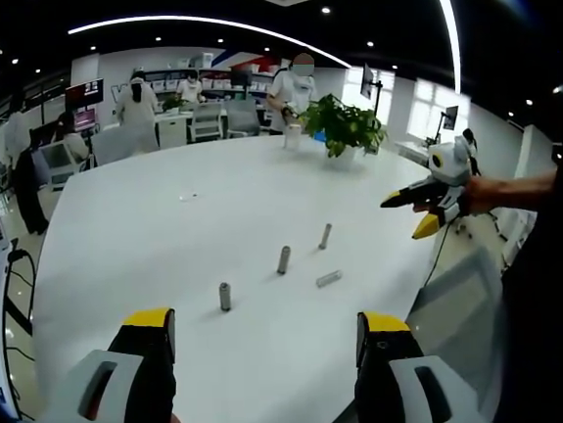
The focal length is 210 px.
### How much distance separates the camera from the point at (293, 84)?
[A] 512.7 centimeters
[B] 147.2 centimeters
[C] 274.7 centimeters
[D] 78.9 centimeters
[B]

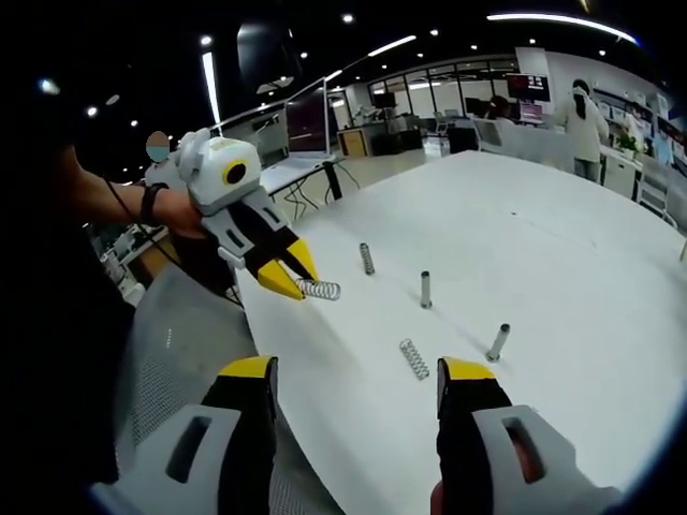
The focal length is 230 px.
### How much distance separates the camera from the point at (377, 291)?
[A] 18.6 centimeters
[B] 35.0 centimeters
[B]

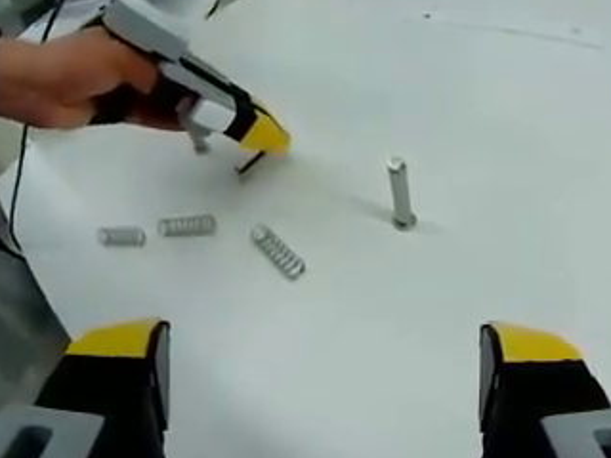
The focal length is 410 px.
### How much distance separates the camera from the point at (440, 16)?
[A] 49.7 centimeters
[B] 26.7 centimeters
[A]

